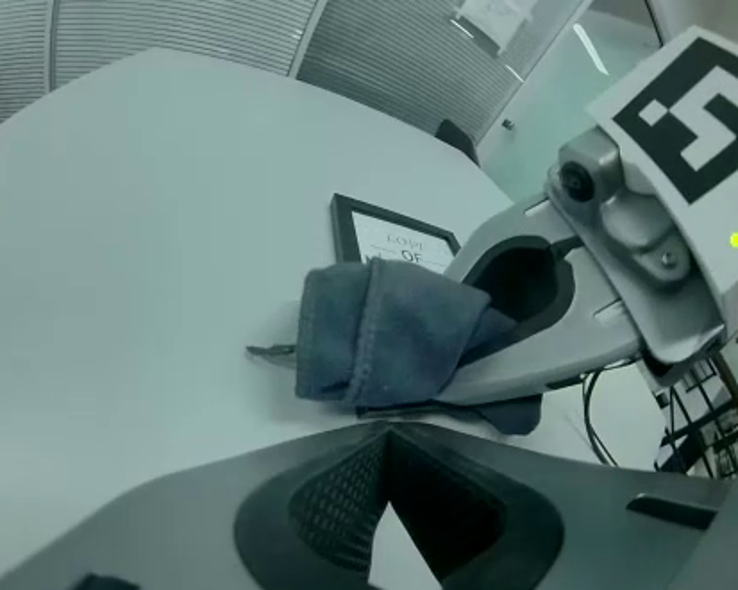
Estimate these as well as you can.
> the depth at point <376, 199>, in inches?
The camera is 12.2 inches from point <376, 199>.
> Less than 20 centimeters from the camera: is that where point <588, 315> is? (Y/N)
Y
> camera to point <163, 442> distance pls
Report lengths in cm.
8.9 centimeters from the camera.
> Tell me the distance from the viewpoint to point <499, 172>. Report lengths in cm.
I'd estimate 196.2 centimeters.
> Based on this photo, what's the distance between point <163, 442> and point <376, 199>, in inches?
I'd say 11.7 inches.
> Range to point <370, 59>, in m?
That's 0.978 meters.
